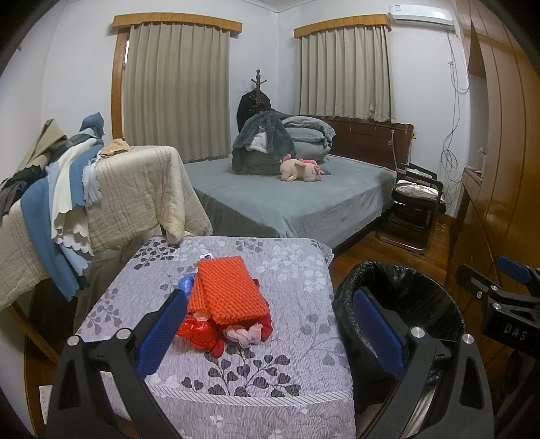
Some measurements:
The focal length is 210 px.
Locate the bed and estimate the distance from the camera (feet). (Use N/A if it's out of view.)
287,203, 3.3 feet
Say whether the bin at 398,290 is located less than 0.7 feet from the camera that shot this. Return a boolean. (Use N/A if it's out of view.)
False
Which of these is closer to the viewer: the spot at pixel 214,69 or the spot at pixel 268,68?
spot at pixel 214,69
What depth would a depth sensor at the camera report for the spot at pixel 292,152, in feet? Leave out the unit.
4.9
